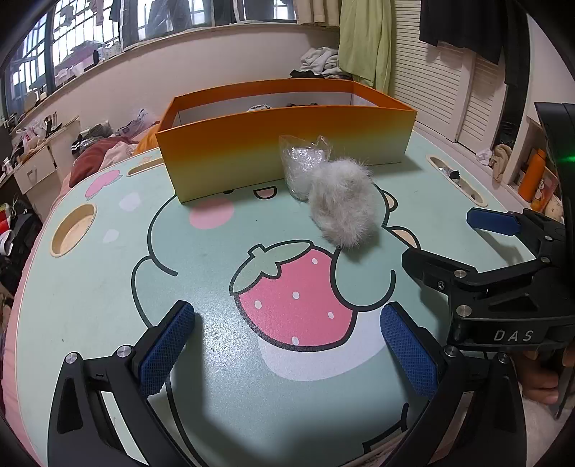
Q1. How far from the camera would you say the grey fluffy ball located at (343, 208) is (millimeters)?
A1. Roughly 122 mm from the viewpoint.

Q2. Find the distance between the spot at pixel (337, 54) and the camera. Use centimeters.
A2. Around 102.6 cm.

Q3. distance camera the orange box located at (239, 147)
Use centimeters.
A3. It's about 15.1 cm away.

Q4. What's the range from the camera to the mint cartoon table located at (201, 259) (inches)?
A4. Roughly 5.4 in from the viewpoint.

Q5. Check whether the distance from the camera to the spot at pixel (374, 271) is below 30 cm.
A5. Yes

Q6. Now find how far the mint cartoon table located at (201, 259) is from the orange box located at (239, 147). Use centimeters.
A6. approx 8.5 cm

